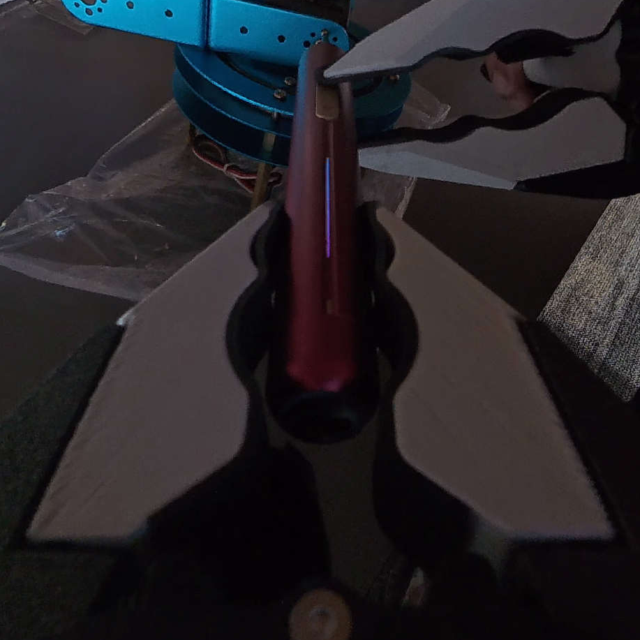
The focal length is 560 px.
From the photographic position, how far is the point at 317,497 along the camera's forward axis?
217mm

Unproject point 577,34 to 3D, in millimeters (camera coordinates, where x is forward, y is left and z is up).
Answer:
(169, -83, 92)

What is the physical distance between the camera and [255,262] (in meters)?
0.11

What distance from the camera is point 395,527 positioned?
8.2cm

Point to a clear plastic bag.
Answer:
(108, 220)

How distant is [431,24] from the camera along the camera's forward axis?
0.16m

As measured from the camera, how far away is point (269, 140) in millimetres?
251

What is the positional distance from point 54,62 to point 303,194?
29.5cm

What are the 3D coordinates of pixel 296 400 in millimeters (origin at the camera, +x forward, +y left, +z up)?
(102, 4, -13)

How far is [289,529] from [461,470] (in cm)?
14.8

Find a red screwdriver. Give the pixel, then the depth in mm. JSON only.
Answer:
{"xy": [320, 278], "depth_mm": 112}

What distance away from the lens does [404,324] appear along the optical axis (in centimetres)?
9.8

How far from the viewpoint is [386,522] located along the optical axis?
83 mm

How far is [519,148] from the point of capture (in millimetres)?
183
